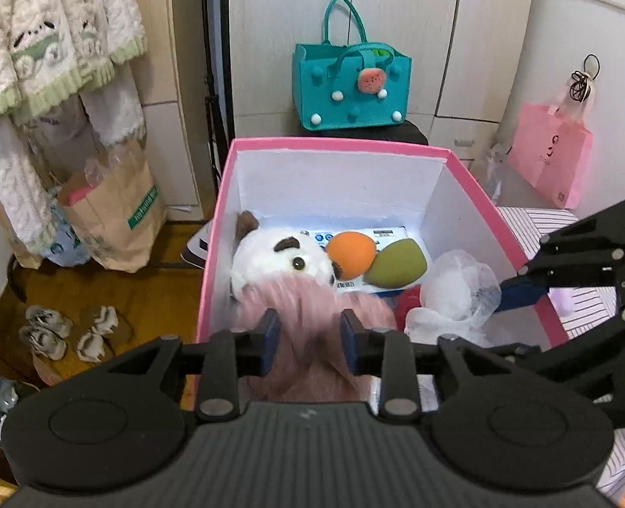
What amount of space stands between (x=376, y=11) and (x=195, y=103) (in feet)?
2.268

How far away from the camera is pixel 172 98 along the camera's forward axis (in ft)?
2.864

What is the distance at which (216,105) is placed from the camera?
986mm

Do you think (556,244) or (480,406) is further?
(556,244)

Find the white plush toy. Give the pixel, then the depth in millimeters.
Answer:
(281, 255), 213 millimeters

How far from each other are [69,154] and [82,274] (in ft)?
1.609

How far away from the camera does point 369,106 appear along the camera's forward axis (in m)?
0.749

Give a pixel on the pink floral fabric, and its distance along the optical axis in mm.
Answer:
(304, 308), 162 mm

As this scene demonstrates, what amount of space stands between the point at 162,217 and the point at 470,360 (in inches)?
43.19

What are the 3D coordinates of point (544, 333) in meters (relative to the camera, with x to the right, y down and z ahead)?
(0.150, 0.053, 0.157)

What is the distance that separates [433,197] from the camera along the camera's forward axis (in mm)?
304

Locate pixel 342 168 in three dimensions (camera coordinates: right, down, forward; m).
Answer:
(0.027, -0.078, 0.277)

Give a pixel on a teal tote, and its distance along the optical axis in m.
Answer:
[352,89], 0.699 m

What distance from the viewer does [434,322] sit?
163 mm

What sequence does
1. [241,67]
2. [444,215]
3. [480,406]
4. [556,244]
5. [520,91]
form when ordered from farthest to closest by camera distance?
1. [520,91]
2. [241,67]
3. [444,215]
4. [556,244]
5. [480,406]

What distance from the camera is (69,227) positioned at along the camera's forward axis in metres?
0.778

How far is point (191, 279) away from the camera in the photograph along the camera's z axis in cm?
108.0

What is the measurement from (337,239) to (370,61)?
0.607 m

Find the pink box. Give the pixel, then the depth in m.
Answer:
[478, 195], 0.234 m

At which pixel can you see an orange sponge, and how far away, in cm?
[352,255], 25.9 cm

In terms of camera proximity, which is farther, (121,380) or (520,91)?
(520,91)

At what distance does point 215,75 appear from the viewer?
92.8 centimetres
